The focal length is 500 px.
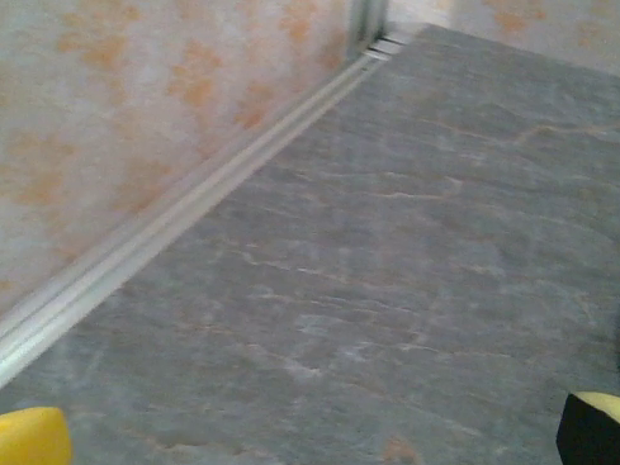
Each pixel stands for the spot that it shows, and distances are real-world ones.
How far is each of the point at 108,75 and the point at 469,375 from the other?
0.28 metres

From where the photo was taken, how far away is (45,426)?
87 mm

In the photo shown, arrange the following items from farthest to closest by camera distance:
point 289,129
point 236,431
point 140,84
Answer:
point 289,129 > point 140,84 > point 236,431

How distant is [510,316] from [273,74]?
31.0 cm

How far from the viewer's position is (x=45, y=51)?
0.27 m

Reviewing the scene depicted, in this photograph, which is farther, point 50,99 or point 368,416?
point 50,99

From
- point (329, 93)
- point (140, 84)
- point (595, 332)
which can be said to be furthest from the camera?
point (329, 93)

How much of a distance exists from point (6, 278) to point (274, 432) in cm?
20.6

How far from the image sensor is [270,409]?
0.23 meters

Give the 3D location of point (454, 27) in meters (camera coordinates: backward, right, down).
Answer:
(-0.528, 0.153, -0.217)

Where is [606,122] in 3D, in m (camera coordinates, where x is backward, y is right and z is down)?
(-0.411, 0.245, -0.091)

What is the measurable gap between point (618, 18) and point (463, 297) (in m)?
0.34

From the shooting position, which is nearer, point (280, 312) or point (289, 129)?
point (280, 312)

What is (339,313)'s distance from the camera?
0.884 ft

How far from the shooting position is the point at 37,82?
27.5 centimetres

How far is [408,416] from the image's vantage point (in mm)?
230

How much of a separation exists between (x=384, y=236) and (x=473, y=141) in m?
0.13

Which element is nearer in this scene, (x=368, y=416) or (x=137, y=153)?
(x=368, y=416)

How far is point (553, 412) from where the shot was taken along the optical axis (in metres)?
0.23

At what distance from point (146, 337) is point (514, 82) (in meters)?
0.39

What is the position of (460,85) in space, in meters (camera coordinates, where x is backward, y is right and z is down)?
(-0.447, 0.135, -0.132)

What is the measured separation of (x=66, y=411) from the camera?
0.23 metres

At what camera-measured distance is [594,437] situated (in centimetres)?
8.2
